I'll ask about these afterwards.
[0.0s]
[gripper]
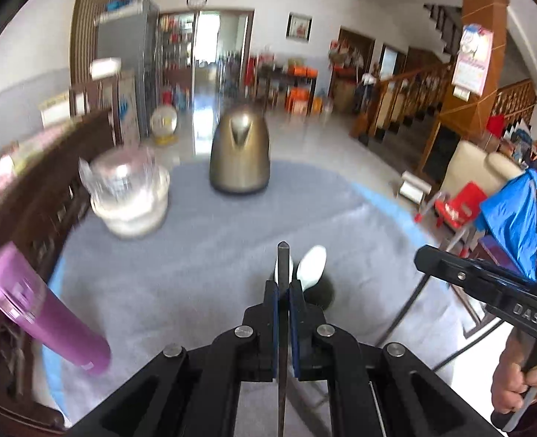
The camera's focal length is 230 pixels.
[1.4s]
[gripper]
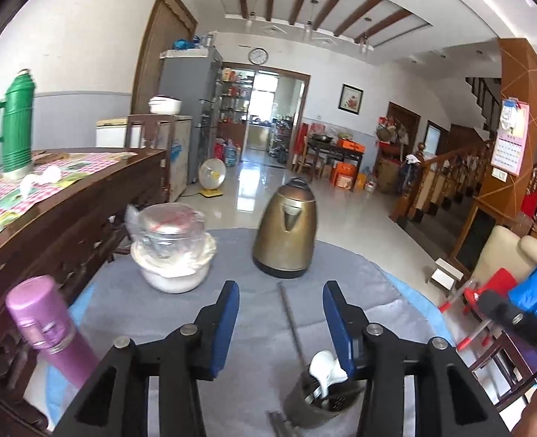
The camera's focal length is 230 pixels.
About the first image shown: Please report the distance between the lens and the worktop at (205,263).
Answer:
39.9 cm
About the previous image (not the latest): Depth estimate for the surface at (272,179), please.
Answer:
65.2 cm
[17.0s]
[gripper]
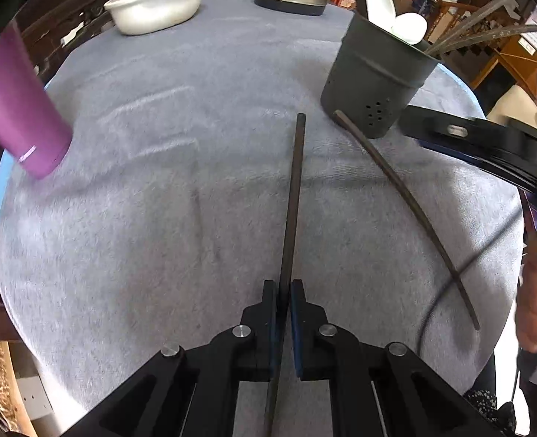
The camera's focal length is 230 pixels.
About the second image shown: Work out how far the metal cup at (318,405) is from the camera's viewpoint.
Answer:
19.6 cm
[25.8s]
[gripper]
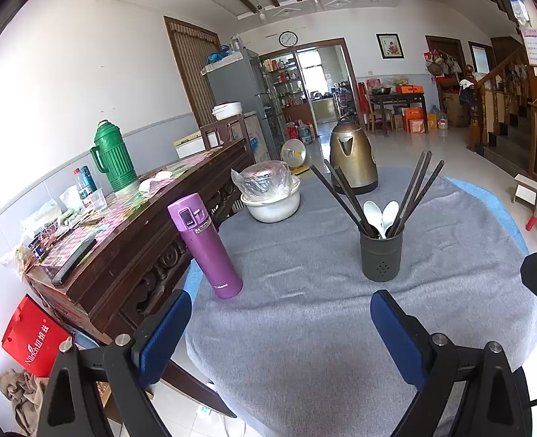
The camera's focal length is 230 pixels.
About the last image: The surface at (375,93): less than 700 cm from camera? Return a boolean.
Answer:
true
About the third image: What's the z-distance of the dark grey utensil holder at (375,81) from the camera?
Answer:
12.8 cm
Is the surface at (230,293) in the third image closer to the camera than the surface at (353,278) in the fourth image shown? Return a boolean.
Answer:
true
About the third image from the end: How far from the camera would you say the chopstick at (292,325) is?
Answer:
40.8 cm
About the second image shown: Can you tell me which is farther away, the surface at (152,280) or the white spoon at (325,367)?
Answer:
the surface at (152,280)
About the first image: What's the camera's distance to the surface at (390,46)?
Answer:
358.9 cm
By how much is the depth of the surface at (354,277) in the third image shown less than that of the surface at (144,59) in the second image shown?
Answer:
158.2 cm
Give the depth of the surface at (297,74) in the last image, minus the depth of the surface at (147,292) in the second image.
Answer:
351.6 cm
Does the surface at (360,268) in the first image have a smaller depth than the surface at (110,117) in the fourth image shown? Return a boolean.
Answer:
true
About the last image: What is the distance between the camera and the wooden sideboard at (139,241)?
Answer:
45.0 cm
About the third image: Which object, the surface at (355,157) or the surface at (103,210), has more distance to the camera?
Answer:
the surface at (355,157)
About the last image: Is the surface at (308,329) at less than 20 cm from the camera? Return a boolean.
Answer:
false
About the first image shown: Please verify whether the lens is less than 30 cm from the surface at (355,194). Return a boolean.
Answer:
false
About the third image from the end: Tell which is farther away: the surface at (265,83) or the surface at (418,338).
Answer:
the surface at (265,83)
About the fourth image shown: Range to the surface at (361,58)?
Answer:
332.1 cm
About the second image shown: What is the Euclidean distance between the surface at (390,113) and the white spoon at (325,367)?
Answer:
515.4 cm
